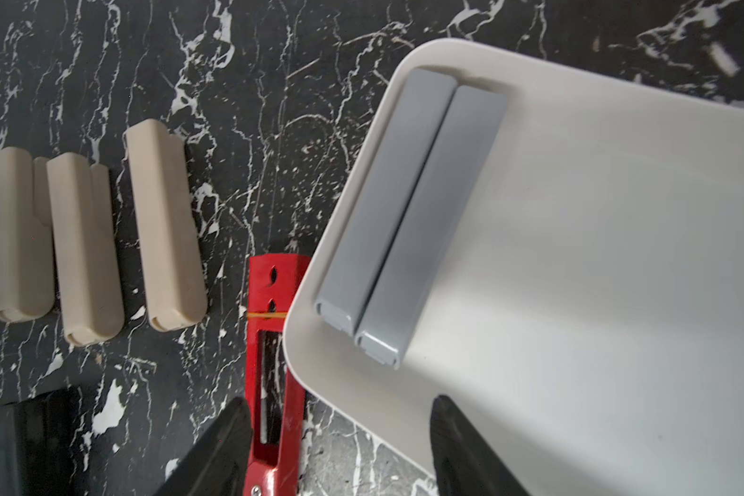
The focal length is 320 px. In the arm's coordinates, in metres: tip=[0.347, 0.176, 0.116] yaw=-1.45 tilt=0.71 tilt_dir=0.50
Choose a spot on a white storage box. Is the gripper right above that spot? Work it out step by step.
White storage box: pixel (613, 262)
Going straight down, the gripper lands at: (387, 362)
Gap right in the image ~ 0.113 m
Gap up in the image ~ 0.049 m
Image right, in the arm's axes = (cos(yaw), sin(yaw)) = (cos(-1.45), sin(-1.45)) = (0.121, -0.993)
Image up, in the arm's axes = (-sin(yaw), cos(yaw)) = (0.993, 0.121)
Move = gap right * image right + gap up * image up = 0.113 * (0.121, -0.993) + 0.049 * (0.993, 0.121) = (0.062, -0.106) m
Target = tip + move = (0.347, 0.176) + (0.062, -0.106) = (0.409, 0.070) m
Distance to move = sqrt(0.062**2 + (-0.106)**2) = 0.123 m
Lined up (within 0.02 m)? 0.123 >= 0.02, so no
